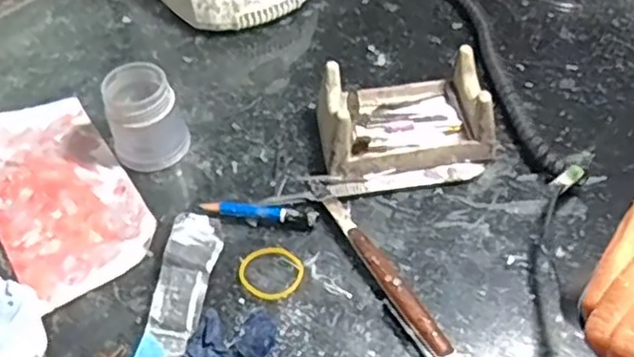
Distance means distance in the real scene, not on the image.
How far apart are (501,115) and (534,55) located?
0.069 meters

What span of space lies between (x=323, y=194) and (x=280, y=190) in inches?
1.03

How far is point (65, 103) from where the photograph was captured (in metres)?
0.443

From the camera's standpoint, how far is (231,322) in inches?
13.46

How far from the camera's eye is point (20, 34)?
0.504 m

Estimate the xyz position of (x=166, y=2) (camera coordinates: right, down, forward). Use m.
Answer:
(-0.111, -0.129, 0.506)

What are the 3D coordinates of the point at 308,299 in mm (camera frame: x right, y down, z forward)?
(-4, 61, 349)

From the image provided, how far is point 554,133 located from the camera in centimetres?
41.6

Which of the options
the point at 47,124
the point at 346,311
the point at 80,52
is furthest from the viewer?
the point at 80,52

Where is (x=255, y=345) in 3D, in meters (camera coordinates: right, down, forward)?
(-0.029, 0.079, 0.328)

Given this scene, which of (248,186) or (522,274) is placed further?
(248,186)

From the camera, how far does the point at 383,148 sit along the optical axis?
40.1 cm

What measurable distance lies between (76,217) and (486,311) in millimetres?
228

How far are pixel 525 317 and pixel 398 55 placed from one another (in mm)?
208

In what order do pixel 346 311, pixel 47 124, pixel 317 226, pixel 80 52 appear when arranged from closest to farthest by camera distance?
pixel 346 311
pixel 317 226
pixel 47 124
pixel 80 52

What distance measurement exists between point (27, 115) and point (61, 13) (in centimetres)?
12.1

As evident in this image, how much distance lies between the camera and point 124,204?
0.392 metres

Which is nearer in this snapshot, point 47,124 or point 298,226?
point 298,226

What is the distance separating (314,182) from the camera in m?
0.394

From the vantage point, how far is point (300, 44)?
48.6 centimetres

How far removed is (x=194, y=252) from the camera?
1.166 ft

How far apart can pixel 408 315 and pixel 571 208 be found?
0.390ft
